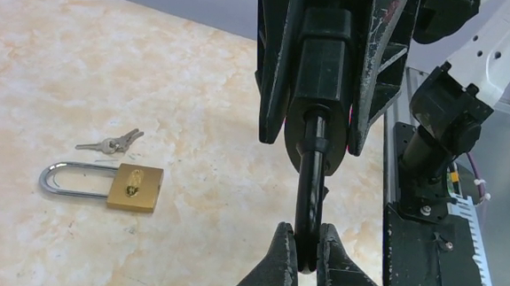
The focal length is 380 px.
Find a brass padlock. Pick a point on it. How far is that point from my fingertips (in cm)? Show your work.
Where the fingertips would meet: at (309, 233), depth ≈ 14.9 cm
Brass padlock: at (137, 181), depth ≈ 40.6 cm
Forward = object depth − fingertip depth = 40.6 − 14.9 = 25.7 cm
Right of the fingertips ≈ -18.3 cm
Down from the fingertips ≈ -2.2 cm
Straight-line distance = √(forward² + right² + down²) = √(25.7² + (-18.3)² + (-2.2)²) = 31.6 cm
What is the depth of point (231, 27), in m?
0.740
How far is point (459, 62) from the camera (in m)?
0.439
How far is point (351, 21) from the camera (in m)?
0.152
